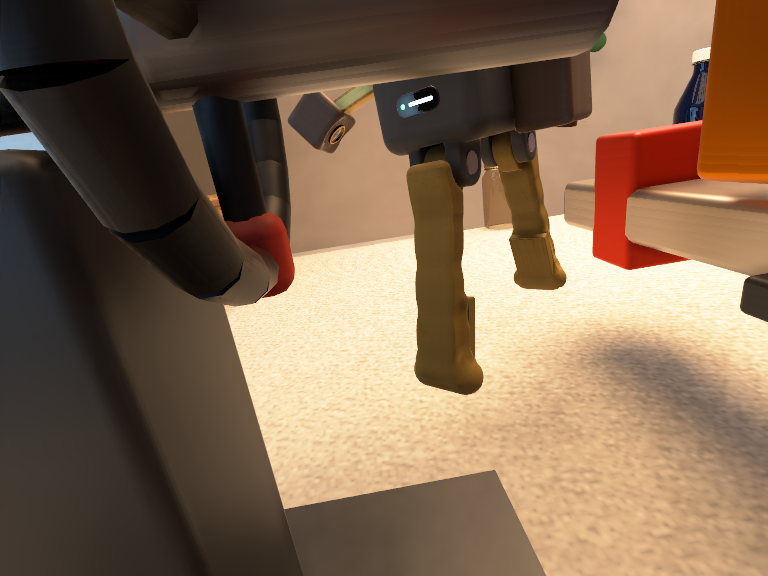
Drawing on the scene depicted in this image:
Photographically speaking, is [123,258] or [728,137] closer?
[123,258]

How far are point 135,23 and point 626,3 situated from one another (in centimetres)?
249.5

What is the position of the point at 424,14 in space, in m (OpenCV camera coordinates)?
(0.007, -0.049, 0.069)

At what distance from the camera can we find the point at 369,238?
6.770 ft

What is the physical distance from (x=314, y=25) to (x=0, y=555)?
11.6 centimetres

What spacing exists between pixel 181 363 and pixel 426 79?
12.2 cm

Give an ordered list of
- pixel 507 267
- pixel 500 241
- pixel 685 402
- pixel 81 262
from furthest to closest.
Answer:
pixel 500 241, pixel 507 267, pixel 685 402, pixel 81 262

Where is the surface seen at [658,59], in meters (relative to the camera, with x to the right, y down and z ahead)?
(1.362, -1.134, 1.921)

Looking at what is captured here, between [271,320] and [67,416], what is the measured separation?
1.302ft

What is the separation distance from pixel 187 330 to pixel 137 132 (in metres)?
0.066

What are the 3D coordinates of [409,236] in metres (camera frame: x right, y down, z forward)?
(0.123, -0.249, 1.872)

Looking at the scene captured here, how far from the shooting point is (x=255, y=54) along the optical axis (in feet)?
0.229

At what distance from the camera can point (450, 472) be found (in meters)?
0.206

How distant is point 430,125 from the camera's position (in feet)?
0.474

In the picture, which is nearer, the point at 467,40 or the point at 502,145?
the point at 467,40

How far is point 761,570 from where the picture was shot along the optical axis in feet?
0.470

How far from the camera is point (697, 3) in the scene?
1.859 metres

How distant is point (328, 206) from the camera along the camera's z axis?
1.992 meters

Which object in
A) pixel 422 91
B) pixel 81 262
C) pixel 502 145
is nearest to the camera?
pixel 81 262

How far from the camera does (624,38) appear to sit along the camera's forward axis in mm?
1877

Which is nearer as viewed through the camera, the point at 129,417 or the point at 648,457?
the point at 129,417

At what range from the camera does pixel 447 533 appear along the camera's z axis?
6.86 inches

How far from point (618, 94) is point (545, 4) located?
2395 millimetres
